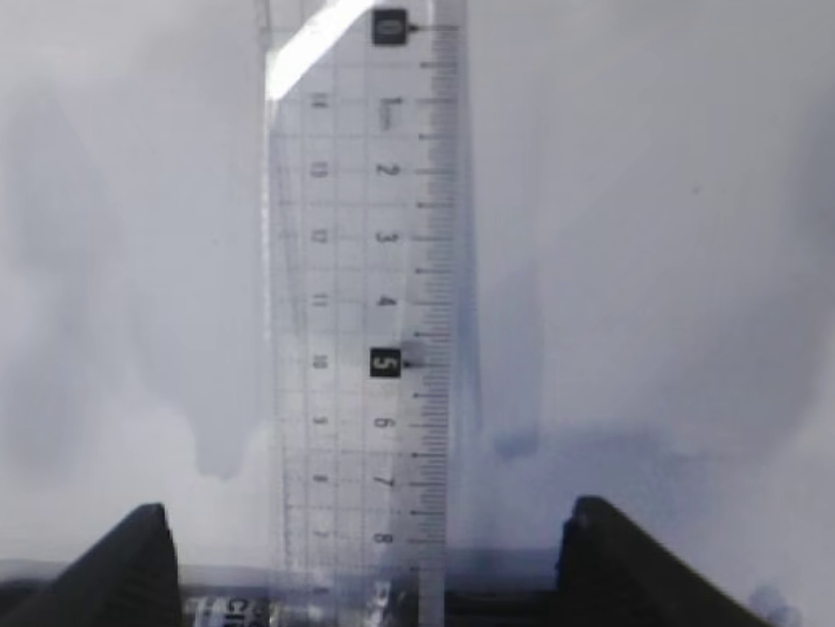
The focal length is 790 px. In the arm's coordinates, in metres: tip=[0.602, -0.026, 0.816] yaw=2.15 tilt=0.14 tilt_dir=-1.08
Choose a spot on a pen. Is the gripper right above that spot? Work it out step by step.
Pen: at (238, 622)
Spot straight below the gripper: (371, 477)
Error right in the picture ≈ -0.023 m
Error up in the picture ≈ -0.030 m
Picture right, in the arm's axes = (cos(yaw), sin(yaw)) = (cos(2.15), sin(2.15)) = (-0.547, 0.837)
Picture up, in the arm's axes = (-sin(yaw), cos(yaw)) = (-0.837, -0.547)
Move = error right × picture right + error up × picture up = -0.023 × (-0.547, 0.837) + (-0.030) × (-0.837, -0.547) = (0.038, -0.003) m
New position = tip + move = (0.602, -0.026) + (0.038, -0.003) = (0.640, -0.029) m
Distance to move = √(0.038² + (-0.003)²) = 0.038 m
Lined up (within 0.02 m)? 0.038 ≥ 0.02, so no
